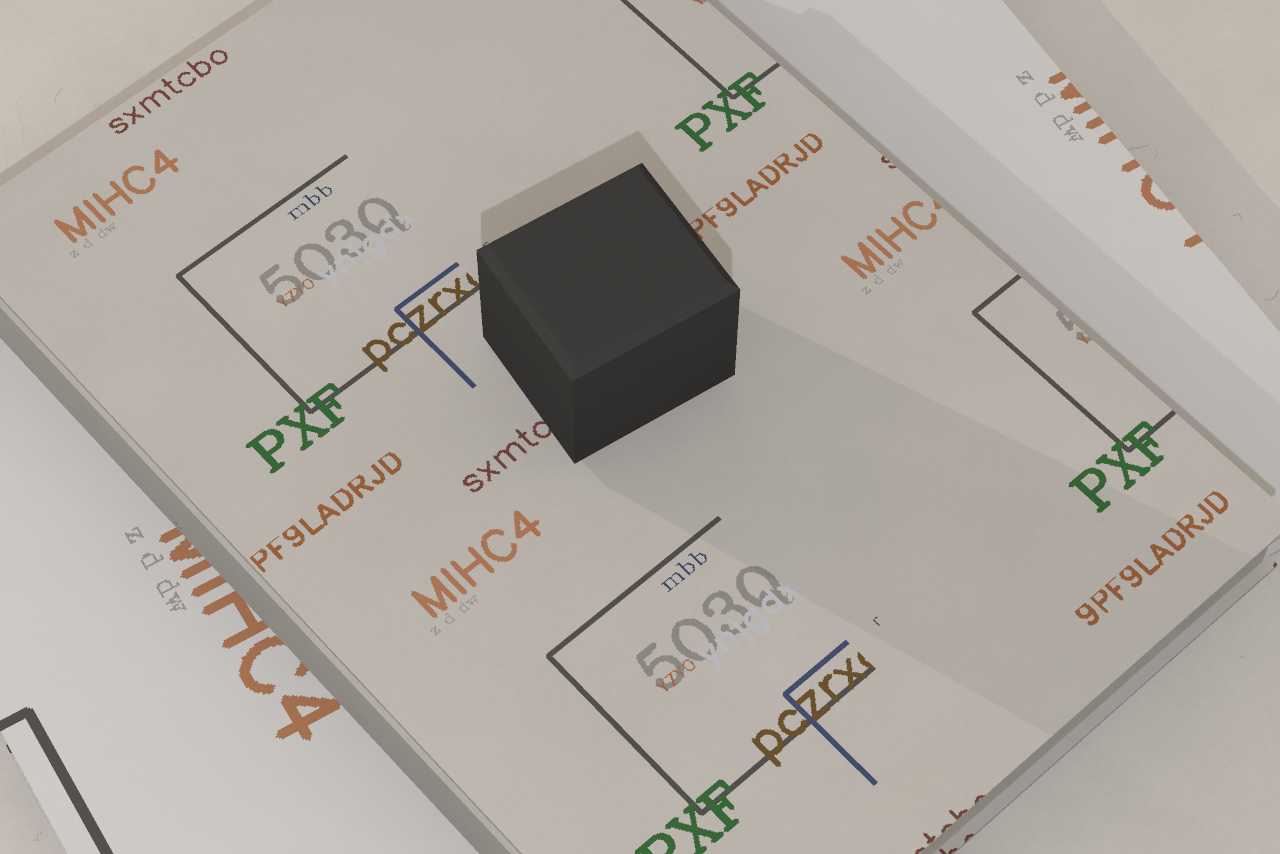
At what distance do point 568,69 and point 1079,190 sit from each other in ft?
0.30

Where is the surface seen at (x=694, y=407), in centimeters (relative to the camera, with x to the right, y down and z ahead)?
(0.9, -0.3, 47.5)

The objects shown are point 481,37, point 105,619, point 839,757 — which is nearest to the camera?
point 839,757

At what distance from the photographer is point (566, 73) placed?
508 mm

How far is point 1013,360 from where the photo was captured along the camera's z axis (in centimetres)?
48.0

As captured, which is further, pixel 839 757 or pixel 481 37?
pixel 481 37

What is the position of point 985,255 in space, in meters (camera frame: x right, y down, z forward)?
(0.057, -0.028, 0.490)

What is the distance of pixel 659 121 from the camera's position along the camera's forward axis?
1.649 feet

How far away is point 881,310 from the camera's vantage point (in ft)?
1.59

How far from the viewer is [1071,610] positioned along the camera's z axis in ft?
1.50

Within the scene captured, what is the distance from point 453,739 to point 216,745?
0.04 meters

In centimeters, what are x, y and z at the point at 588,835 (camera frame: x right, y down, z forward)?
(-0.8, 6.0, 43.9)

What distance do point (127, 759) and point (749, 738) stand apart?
0.10 meters

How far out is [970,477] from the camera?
18.48 inches

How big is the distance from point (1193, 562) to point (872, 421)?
0.181 ft

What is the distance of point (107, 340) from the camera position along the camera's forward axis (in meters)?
0.48

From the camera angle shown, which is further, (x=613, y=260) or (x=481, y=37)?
(x=481, y=37)

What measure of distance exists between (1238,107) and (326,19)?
0.17 m

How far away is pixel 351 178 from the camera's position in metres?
0.50

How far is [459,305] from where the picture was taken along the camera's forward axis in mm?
485

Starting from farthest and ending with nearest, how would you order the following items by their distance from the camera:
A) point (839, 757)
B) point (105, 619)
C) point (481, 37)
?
point (481, 37) → point (105, 619) → point (839, 757)

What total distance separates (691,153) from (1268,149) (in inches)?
4.31

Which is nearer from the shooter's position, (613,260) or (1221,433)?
(613,260)
